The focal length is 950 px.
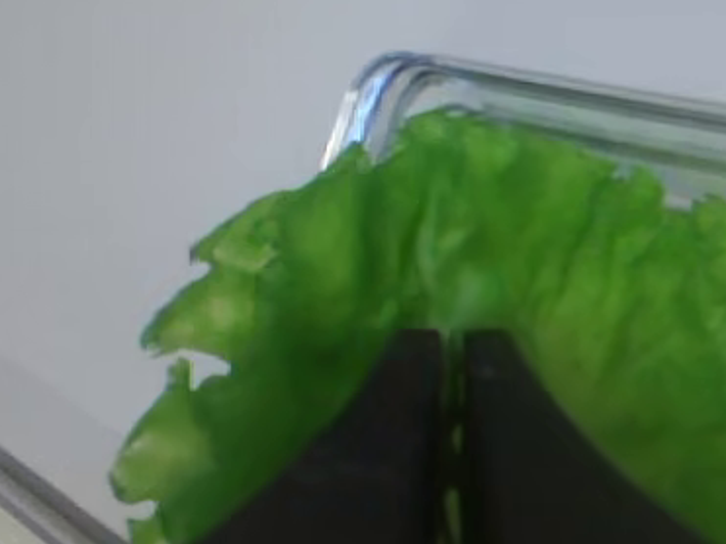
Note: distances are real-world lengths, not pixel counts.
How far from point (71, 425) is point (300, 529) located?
0.244m

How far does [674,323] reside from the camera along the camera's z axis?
160 millimetres

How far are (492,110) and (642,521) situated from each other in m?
0.100

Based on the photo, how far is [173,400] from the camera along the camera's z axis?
5.73 inches

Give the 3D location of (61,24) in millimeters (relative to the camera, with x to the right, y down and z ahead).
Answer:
(-106, -88, 345)

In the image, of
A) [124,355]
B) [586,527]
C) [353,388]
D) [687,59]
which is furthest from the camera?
[124,355]

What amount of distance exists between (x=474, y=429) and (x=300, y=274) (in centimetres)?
5.9

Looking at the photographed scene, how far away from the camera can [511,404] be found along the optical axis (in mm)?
96

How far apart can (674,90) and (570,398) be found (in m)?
0.084

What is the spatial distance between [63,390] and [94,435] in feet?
0.069

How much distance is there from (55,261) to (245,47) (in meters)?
0.095

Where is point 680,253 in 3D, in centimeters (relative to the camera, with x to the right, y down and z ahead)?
(5.5, -0.3, 16.2)

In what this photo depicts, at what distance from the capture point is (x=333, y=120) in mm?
263

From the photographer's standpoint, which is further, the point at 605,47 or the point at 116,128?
the point at 116,128

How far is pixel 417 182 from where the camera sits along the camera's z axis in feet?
0.514

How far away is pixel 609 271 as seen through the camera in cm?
16.4

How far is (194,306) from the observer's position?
0.147 metres

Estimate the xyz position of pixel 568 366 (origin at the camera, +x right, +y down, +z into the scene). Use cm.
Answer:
(3.5, 1.6, 16.2)

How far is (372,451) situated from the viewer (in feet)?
0.287

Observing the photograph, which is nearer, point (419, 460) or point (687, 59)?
point (419, 460)

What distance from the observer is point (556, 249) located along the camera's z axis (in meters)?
0.163

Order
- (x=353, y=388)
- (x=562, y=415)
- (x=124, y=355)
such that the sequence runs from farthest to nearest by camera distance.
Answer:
(x=124, y=355), (x=353, y=388), (x=562, y=415)

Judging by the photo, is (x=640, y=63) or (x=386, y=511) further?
(x=640, y=63)
